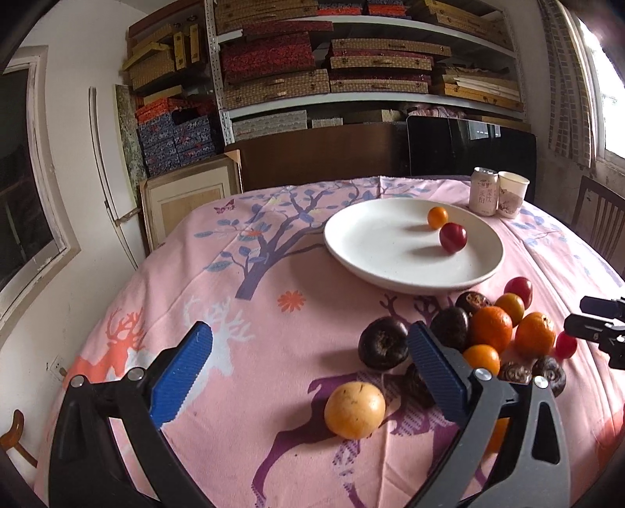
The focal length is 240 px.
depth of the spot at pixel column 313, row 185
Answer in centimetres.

~62.5 cm

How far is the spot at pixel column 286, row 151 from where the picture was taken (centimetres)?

~113.1 cm

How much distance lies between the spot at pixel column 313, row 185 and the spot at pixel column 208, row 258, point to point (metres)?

~0.369 m

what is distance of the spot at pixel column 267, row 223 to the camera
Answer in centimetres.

~45.9 cm

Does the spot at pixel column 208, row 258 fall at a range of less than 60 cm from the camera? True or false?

true

